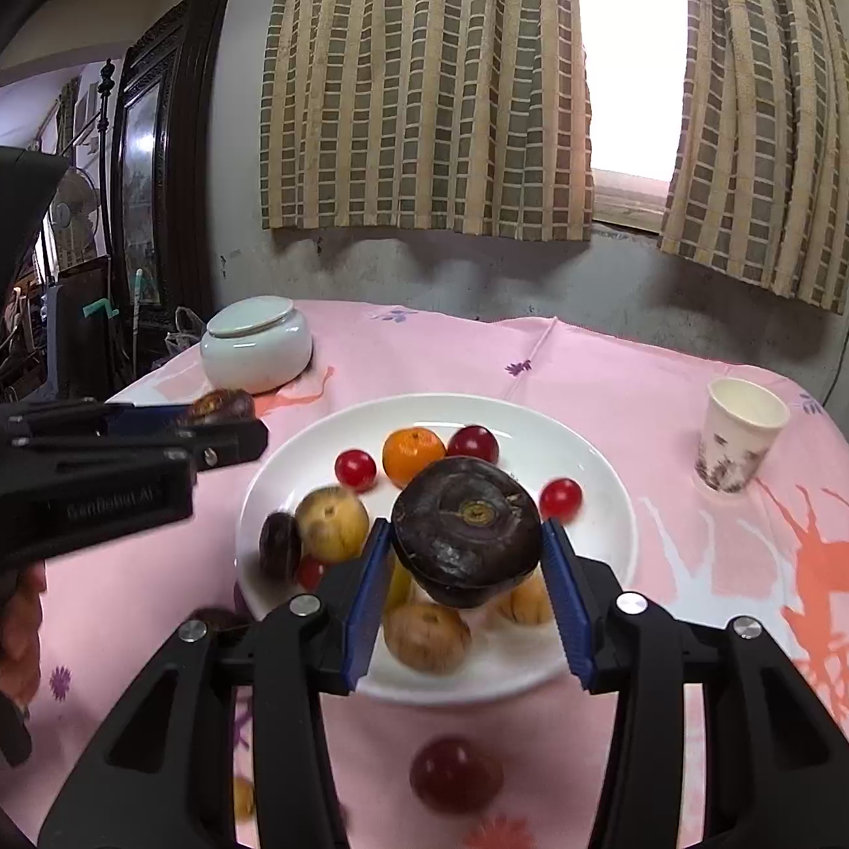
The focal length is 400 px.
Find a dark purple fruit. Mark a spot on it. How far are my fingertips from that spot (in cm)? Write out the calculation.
Where the fingertips would meet: at (473, 537), depth ≈ 12.9 cm
Dark purple fruit: at (466, 526), depth ≈ 10.7 cm
Ahead = object depth - fingertip depth = 10.7 - 12.9 = -2.2 cm
Right of the fingertips ≈ -0.2 cm
Down from the fingertips ≈ -0.9 cm
Total distance = √(ahead² + right² + down²) = √((-2.2)² + (-0.2)² + (-0.9)²) = 2.4 cm
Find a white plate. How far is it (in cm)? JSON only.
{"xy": [509, 658], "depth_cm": 18.1}
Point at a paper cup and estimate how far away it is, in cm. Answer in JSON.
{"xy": [745, 420], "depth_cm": 23.5}
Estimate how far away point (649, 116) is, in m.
0.647
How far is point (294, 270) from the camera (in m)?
1.112
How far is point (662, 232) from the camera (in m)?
0.663
